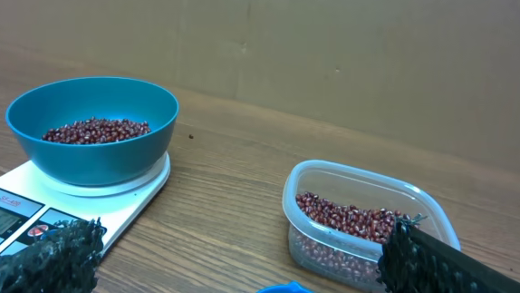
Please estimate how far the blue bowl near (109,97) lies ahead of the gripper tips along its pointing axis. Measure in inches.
11.8
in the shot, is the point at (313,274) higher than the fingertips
no
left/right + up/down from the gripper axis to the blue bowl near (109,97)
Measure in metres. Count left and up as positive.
+0.186, -0.054
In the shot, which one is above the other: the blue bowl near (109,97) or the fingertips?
the blue bowl near (109,97)
